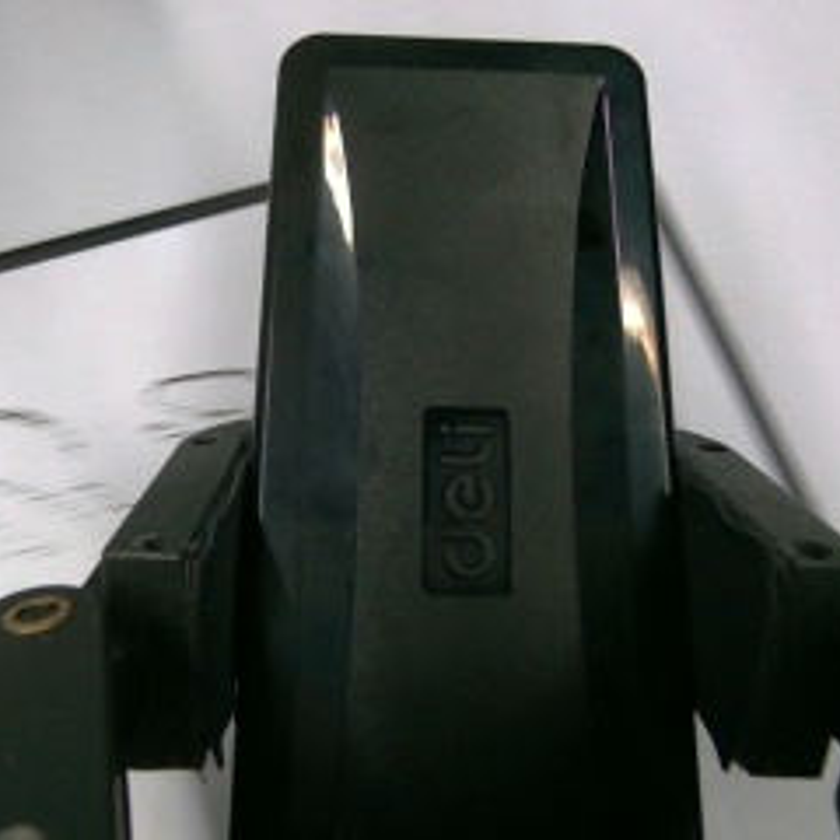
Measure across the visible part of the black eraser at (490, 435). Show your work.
Physical size ≈ 4.2 cm
Opposite edges: (260, 435), (666, 435)
Size in pixels = 666 - 260 = 406 px
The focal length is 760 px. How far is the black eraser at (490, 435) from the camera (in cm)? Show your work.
Distance = focal length * physical size / size in pixels = 760 * 4.2 / 406 = 7.9 cm
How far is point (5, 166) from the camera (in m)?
0.125
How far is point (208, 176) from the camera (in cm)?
12.9
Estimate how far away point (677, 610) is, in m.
0.075
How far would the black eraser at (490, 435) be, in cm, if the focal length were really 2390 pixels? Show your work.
Distance = focal length * physical size / size in pixels = 2390 * 4.2 / 406 = 24.7 cm
